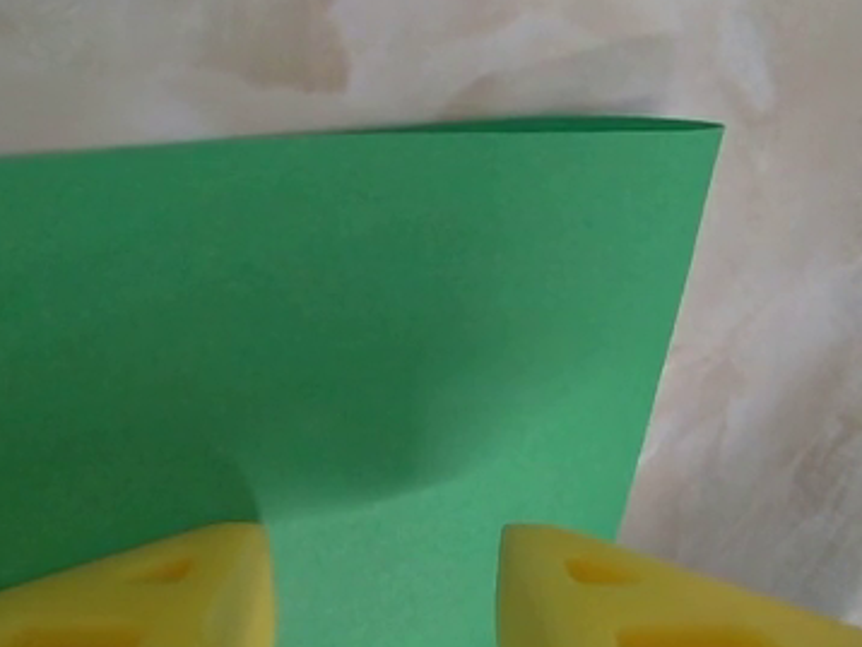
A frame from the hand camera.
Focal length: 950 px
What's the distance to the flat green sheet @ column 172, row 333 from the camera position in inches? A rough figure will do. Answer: Roughly 3 inches.
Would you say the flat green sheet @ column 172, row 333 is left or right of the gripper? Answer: Left.
